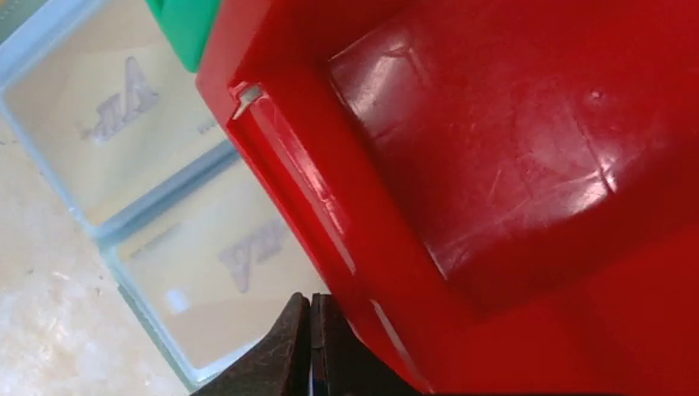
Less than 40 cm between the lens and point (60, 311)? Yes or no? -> Yes.
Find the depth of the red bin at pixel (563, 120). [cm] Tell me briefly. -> Maybe 15.0 cm.
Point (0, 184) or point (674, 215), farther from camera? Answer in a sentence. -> Point (0, 184) is the more distant one.
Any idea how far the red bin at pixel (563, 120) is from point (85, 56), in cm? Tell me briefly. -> ~15.1 cm
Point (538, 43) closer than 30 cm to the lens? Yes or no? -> Yes.
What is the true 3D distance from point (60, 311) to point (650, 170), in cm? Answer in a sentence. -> That's roughly 21.6 cm.
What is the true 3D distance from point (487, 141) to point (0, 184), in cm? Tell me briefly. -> approx 18.0 cm
